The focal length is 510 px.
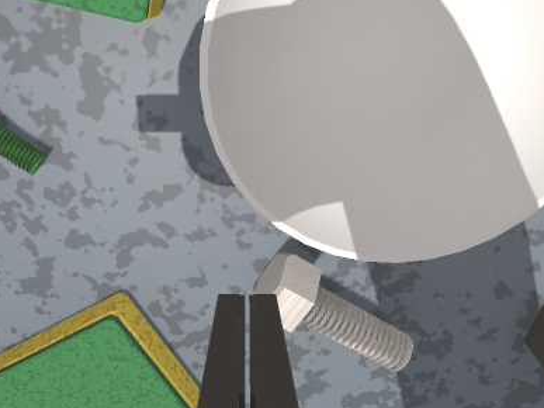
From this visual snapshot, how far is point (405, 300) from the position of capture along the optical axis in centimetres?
26.1

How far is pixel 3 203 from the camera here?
0.23 meters

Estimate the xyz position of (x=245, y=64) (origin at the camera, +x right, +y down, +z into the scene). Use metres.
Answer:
(-0.011, -0.054, 0.197)

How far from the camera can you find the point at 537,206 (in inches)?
8.12

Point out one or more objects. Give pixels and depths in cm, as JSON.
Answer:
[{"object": "bolt", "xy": [331, 313], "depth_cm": 23.5}, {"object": "bowl", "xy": [416, 49], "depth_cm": 20.9}]

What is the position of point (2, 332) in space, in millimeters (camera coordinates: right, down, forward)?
(-142, 67, 261)

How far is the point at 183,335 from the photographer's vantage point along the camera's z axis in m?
0.27

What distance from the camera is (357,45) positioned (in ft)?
0.68

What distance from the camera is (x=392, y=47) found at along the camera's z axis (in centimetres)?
20.8

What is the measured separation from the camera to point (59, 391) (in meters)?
0.25

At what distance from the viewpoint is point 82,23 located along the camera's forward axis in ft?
0.67
